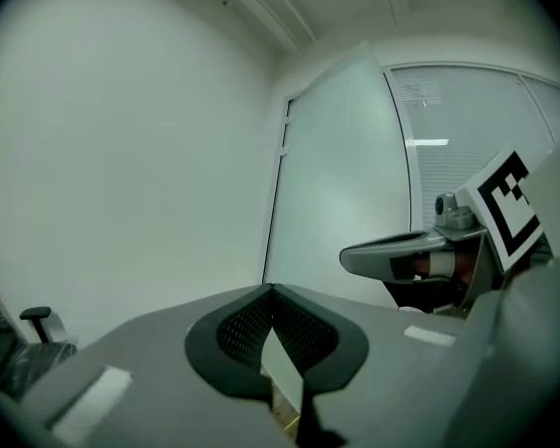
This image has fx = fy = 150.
In this image, the depth of the door at (340,173) is roughly 85.1cm.
Taking depth into account, the spot at (143,158) and the door at (340,173) are 106.1cm apart.
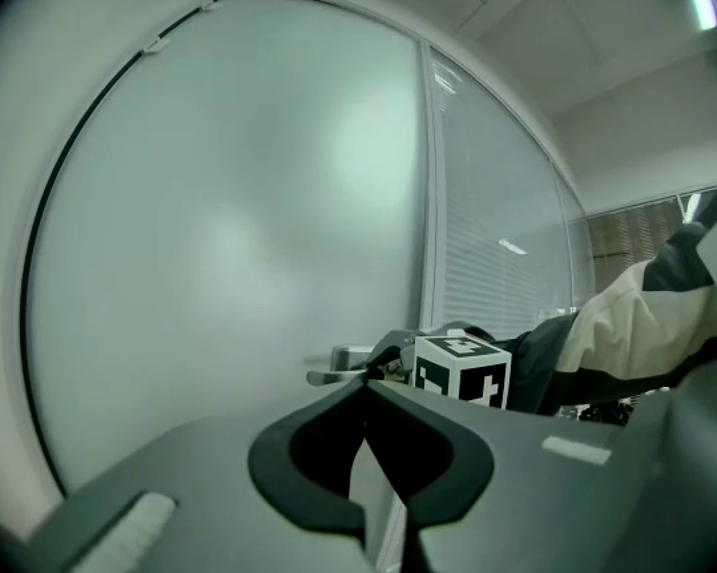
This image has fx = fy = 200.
In this image, the depth of the spot at (186,290) is roughly 25.8cm.
Taking depth into account, the spot at (186,290) and the spot at (451,274) are 52.5cm apart.
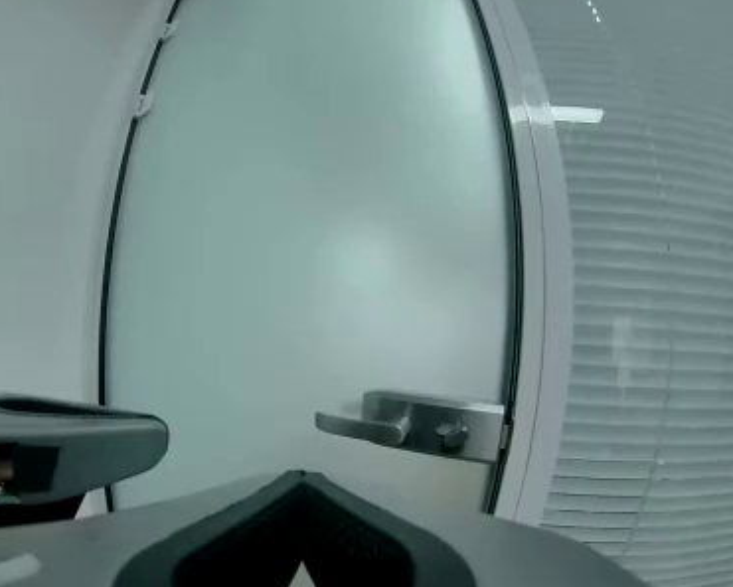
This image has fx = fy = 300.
In this image, the depth of the spot at (273,410) is roughly 40.4cm.
Taking depth into account, the spot at (568,228) and the spot at (376,382) are 28.2cm apart.
